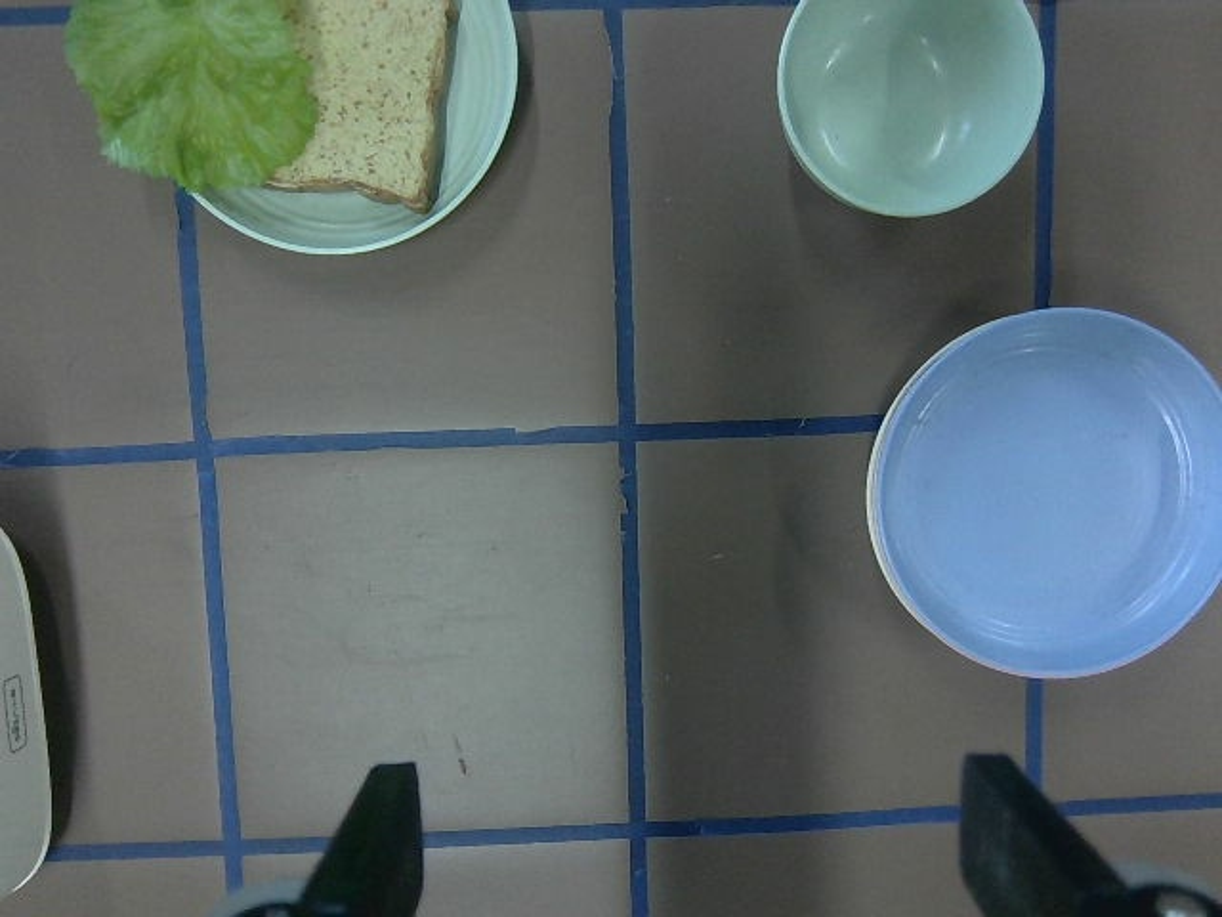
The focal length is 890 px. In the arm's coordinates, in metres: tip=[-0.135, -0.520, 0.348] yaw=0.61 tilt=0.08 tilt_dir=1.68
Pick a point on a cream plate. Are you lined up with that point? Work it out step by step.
Cream plate: pixel (337, 220)
Spot straight below the gripper: (621, 533)
Error right in the image ≈ -0.151 m
Error up in the image ≈ 0.178 m
Image right, in the arm's axes = (cos(yaw), sin(yaw)) = (cos(0.61), sin(0.61)) = (0.820, 0.573)
Image up, in the arm's axes = (-sin(yaw), cos(yaw)) = (-0.573, 0.820)
Move = error right × image right + error up × image up = -0.151 × (0.820, 0.573) + 0.178 × (-0.573, 0.820) = (-0.226, 0.059) m
New position = tip + move = (-0.135, -0.520) + (-0.226, 0.059) = (-0.361, -0.461) m
Distance to move = √((-0.226)² + 0.059²) = 0.234 m
Lined up (within 0.02 m)? 0.234 ≥ 0.02, so no
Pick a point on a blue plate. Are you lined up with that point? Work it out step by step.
Blue plate: pixel (1045, 486)
Spot straight below the gripper: (621, 533)
Error right in the image ≈ 0.245 m
Error up in the image ≈ 0.022 m
Image right, in the arm's axes = (cos(yaw), sin(yaw)) = (cos(0.61), sin(0.61)) = (0.820, 0.573)
Image up, in the arm's axes = (-sin(yaw), cos(yaw)) = (-0.573, 0.820)
Move = error right × image right + error up × image up = 0.245 × (0.820, 0.573) + 0.022 × (-0.573, 0.820) = (0.188, 0.158) m
New position = tip + move = (-0.135, -0.520) + (0.188, 0.158) = (0.053, -0.362) m
Distance to move = √(0.188² + 0.158²) = 0.246 m
Lined up (within 0.02 m)? 0.246 ≥ 0.02, so no
